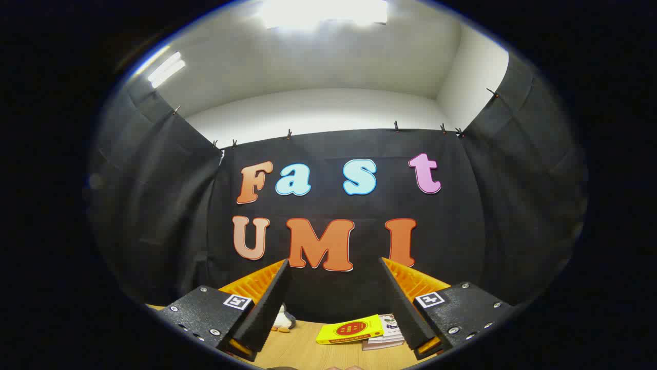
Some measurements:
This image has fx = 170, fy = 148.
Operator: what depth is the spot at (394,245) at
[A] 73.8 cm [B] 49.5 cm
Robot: A
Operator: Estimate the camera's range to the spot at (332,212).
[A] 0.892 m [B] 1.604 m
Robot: A
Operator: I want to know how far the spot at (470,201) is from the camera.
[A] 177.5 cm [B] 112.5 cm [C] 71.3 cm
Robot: C
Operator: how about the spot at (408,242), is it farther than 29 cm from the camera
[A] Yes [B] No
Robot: A
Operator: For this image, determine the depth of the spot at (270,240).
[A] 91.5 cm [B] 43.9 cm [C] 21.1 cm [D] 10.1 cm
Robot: A
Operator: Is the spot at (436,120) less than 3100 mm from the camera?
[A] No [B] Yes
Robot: B
